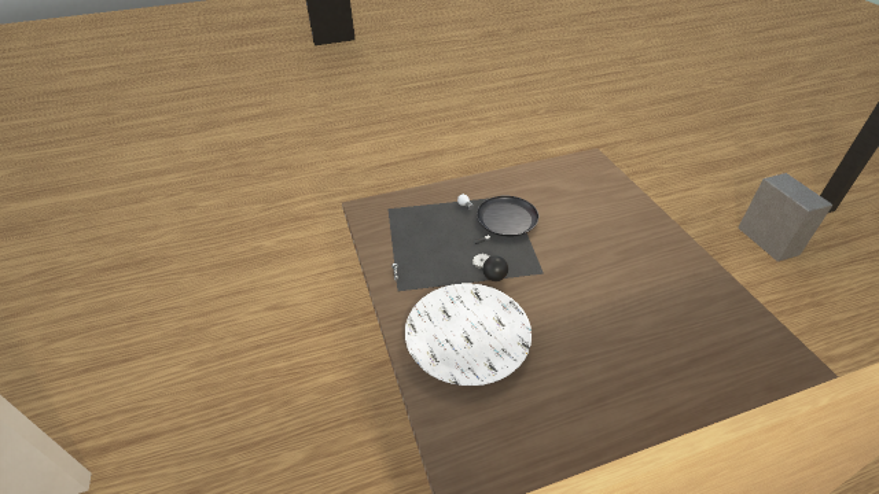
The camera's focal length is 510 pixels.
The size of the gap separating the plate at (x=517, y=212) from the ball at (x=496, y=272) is 9.9 centimetres.
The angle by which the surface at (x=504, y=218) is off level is 0°.
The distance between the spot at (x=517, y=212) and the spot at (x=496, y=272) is 26.3 centimetres.
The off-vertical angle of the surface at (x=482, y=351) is 90°.
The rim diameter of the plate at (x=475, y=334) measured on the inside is 24.3 centimetres.
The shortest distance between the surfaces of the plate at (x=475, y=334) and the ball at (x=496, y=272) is 2.0 centimetres.
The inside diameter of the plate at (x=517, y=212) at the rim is 15.1 centimetres.
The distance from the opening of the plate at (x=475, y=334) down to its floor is 1.5 centimetres.
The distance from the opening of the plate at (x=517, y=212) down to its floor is 1.4 centimetres.
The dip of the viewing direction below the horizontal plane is 43°.
